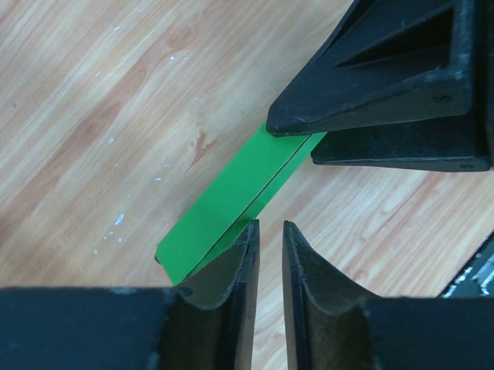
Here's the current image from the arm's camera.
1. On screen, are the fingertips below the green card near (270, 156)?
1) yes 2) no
1) yes
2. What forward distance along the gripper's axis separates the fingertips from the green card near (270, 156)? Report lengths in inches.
0.8 inches
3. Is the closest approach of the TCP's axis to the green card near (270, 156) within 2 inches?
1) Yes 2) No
1) Yes
